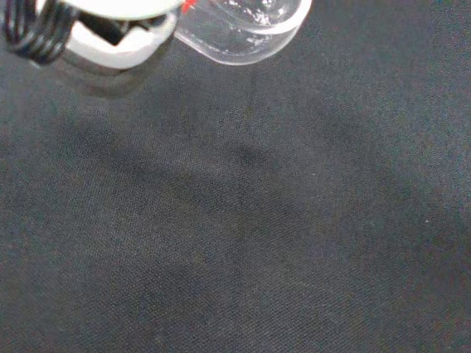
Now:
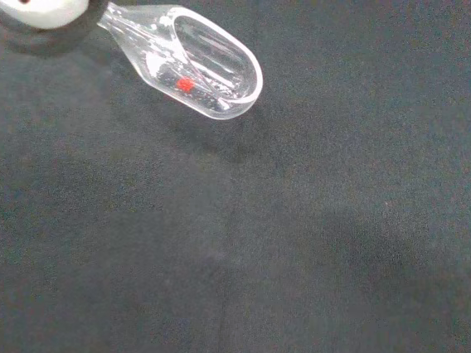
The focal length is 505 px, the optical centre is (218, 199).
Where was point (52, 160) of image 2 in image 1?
[9, 176]
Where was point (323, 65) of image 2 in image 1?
[343, 49]
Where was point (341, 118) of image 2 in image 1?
[367, 115]
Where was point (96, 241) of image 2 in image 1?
[65, 284]
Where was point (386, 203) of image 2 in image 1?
[425, 221]
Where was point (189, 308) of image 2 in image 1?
out of view
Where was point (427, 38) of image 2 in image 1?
[461, 17]
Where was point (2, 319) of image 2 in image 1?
out of view
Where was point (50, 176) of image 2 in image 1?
[6, 197]
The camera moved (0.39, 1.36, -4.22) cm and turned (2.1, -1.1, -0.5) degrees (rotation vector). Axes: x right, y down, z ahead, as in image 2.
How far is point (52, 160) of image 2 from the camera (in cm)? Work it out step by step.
Match in image 1: (9, 176)
Lens distortion: small
Corrected for the turn = (9, 176) rotated by (-2.1, 1.1, 0.5) degrees = (21, 193)
Shift in y = 193 - 160 = 33 px
Pixels from centre = 193 - 199 = -6 px
Depth = (focal length * move down - pixels from centre * move ahead) / shift = (505 * 1.36 - (-6) * (-4.22)) / 33 = (686.8 - 25.32) / 33 = 661.48 / 33 = 20.0 cm
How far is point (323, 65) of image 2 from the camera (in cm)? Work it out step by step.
Match in image 1: (343, 49)
Lens distortion: small
Corrected for the turn = (343, 49) rotated by (-2.1, 1.1, 0.5) degrees = (353, 69)
Shift in x = 353 - 323 = 30 px
Pixels from centre = 353 - 218 = 135 px
Depth = (focal length * move right - pixels from centre * move ahead) / shift = (505 * 0.39 - 135 * (-4.22)) / 30 = (196.95 - (-569.7)) / 30 = 766.65 / 30 = 25.6 cm
